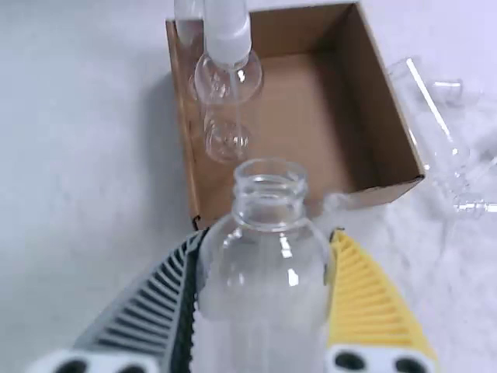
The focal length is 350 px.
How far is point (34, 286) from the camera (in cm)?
24.8
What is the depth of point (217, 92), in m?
0.218
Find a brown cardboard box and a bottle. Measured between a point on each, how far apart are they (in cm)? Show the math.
Brown cardboard box: at (330, 118), depth ≈ 32.0 cm
Bottle: at (266, 270), depth ≈ 10.8 cm
Offset in the image plane ≈ 11.2 cm
Depth offset = 32.0 - 10.8 = 21.2 cm
Distance = sqrt(offset in the image plane^2 + depth offset^2) = sqrt(11.2^2 + 21.2^2) = 24.0 cm
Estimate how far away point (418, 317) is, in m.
0.242
